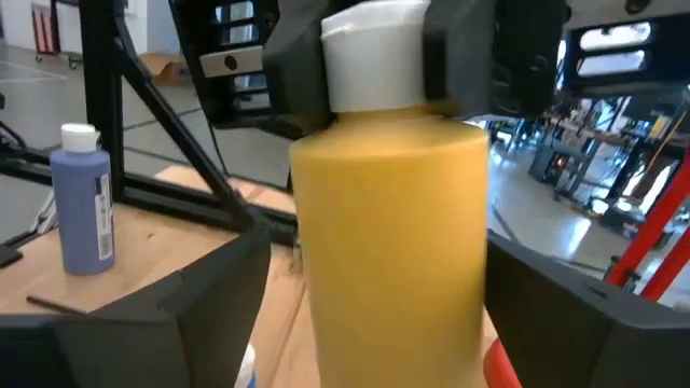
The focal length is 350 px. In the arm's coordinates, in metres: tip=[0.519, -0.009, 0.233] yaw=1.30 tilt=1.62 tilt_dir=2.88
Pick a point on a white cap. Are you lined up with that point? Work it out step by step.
White cap: at (370, 32)
Where the gripper would land if lowered straight down: below the picture
Gap right in the picture: about -0.018 m
Gap up in the picture: about -0.016 m, ignoring height (the point only appears above the landing spot because of the viewpoint)
Picture right, in the arm's axes = (cos(yaw), sin(yaw)) = (cos(1.30), sin(1.30)) = (0.267, 0.964)
Picture up, in the arm's axes = (-sin(yaw), cos(yaw)) = (-0.964, 0.267)
Move = gap right * picture right + gap up * picture up = -0.018 * (0.267, 0.964) + (-0.016) * (-0.964, 0.267) = (0.011, -0.022) m
Goal = tip + move = (0.519, -0.009) + (0.011, -0.022) = (0.530, -0.031) m
Length of the move = sqrt(0.011^2 + (-0.022)^2) = 0.025 m
Lined up (within 0.02 m)? 0.025 >= 0.02, so no
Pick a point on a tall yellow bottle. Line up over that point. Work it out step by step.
Tall yellow bottle: at (389, 171)
Where the gripper would land if lowered straight down: below the picture
Gap right in the picture: about -0.009 m
Gap up in the picture: about -0.027 m, ignoring height (the point only appears above the landing spot because of the viewpoint)
Picture right, in the arm's axes = (cos(yaw), sin(yaw)) = (cos(1.30), sin(1.30)) = (0.267, 0.964)
Picture up, in the arm's axes = (-sin(yaw), cos(yaw)) = (-0.964, 0.267)
Move = gap right * picture right + gap up * picture up = -0.009 * (0.267, 0.964) + (-0.027) * (-0.964, 0.267) = (0.024, -0.016) m
Goal = tip + move = (0.519, -0.009) + (0.024, -0.016) = (0.543, -0.025) m
Length of the move = sqrt(0.024^2 + (-0.016)^2) = 0.029 m
Lined up before moving (within 0.02 m)? 0.029 >= 0.02, so no
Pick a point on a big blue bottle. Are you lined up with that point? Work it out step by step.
Big blue bottle: at (80, 163)
Where the gripper would land if lowered straight down: below the picture
Gap right in the picture: about -0.254 m
Gap up in the picture: about 0.236 m
Picture right, in the arm's axes = (cos(yaw), sin(yaw)) = (cos(1.30), sin(1.30)) = (0.267, 0.964)
Picture up, in the arm's axes = (-sin(yaw), cos(yaw)) = (-0.964, 0.267)
Move = gap right * picture right + gap up * picture up = -0.254 * (0.267, 0.964) + 0.236 * (-0.964, 0.267) = (-0.295, -0.182) m
Goal = tip + move = (0.519, -0.009) + (-0.295, -0.182) = (0.224, -0.191) m
Length of the move = sqrt((-0.295)^2 + (-0.182)^2) = 0.347 m
Lined up (within 0.02 m)? 0.347 >= 0.02, so no
